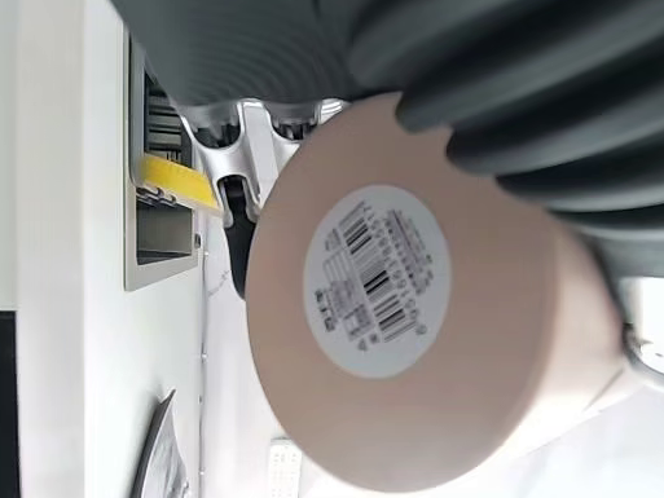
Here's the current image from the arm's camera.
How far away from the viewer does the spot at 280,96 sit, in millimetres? I'd say 83 mm.
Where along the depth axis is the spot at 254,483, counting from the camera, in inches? It's roughly 33.6 in from the lens.
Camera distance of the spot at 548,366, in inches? Roughly 2.4 in.
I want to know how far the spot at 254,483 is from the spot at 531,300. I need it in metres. The distance is about 0.960 m.
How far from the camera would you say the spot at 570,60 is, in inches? Depth: 1.9 in.
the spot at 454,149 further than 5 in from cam no
